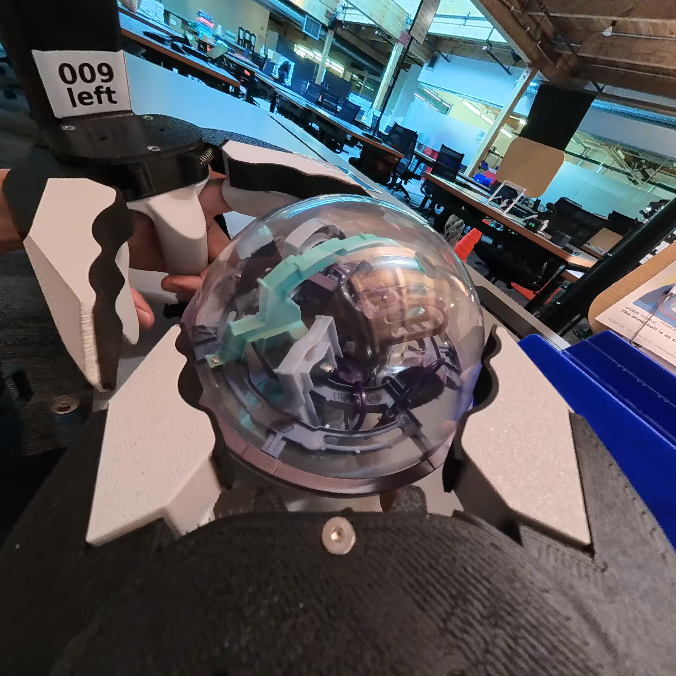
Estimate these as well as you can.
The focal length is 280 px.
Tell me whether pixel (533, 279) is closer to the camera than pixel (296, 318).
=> No.
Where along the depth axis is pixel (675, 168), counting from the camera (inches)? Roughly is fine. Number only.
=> 185
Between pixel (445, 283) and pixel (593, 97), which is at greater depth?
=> pixel (593, 97)
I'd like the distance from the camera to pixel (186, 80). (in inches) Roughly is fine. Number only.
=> 46
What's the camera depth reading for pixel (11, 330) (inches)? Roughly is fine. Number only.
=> 36
